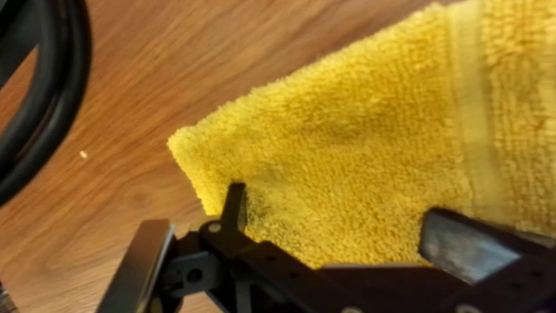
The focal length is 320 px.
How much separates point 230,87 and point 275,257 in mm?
110

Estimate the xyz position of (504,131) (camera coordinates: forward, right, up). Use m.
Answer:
(0.117, 0.083, 0.009)

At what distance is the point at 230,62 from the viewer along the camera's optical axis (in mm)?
170

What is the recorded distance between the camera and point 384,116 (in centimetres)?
13.2

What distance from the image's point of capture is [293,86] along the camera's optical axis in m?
0.141

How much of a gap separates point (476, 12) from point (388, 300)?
0.325 feet

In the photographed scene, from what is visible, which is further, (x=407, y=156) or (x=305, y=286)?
(x=407, y=156)

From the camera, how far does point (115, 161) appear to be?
223 millimetres

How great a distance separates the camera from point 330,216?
0.510 feet

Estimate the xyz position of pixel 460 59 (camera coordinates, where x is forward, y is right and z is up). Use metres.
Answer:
(0.116, 0.066, 0.035)

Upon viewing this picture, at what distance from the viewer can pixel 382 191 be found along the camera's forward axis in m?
0.144

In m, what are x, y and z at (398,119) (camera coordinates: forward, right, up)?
(0.131, 0.049, 0.015)

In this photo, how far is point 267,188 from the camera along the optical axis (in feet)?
0.533

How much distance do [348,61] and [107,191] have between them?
0.196 meters

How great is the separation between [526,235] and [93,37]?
0.796 ft

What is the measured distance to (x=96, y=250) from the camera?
25.9cm

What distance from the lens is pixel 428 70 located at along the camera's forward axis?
12.2 centimetres

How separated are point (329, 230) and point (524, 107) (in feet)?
0.304

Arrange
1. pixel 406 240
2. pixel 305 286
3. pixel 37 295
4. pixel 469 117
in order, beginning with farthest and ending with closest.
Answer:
pixel 37 295 > pixel 406 240 > pixel 469 117 > pixel 305 286

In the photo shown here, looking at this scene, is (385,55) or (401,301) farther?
(385,55)

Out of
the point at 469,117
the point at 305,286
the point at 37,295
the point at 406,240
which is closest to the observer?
the point at 305,286

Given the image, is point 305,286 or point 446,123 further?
point 446,123

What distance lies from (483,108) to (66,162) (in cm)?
26.6
